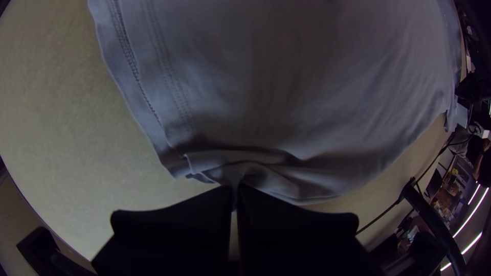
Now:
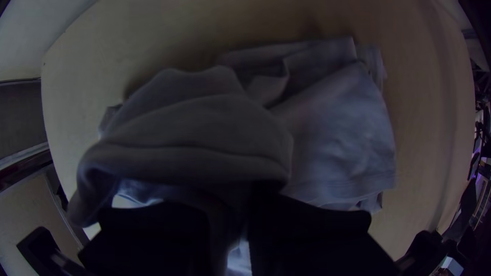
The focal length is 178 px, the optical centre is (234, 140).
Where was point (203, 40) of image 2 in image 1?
out of view
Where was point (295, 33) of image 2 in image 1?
out of view
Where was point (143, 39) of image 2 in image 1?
out of view
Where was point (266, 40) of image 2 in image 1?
out of view
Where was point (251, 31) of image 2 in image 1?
out of view
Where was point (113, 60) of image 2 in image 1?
out of view
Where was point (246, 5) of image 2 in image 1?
out of view
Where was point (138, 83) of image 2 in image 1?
out of view
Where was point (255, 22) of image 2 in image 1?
out of view
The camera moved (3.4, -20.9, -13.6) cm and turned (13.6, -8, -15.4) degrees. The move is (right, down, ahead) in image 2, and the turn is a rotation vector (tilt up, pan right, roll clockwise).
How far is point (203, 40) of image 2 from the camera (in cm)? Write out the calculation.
Same point in image 1: out of view, so can't triangulate
Estimated depth ≈ 16.6 cm
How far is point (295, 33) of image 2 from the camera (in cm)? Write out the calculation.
Same point in image 1: out of view, so can't triangulate
Estimated depth ≈ 15.7 cm
